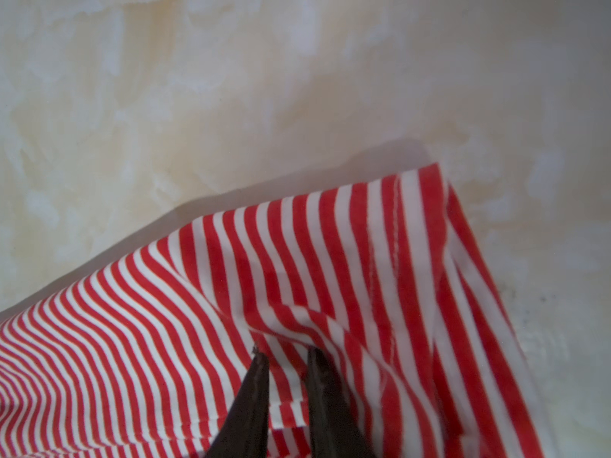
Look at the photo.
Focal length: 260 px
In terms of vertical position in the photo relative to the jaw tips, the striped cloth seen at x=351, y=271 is further up.
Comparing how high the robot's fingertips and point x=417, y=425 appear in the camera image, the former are higher.
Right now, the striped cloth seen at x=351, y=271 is 4.3 cm from the gripper tips.
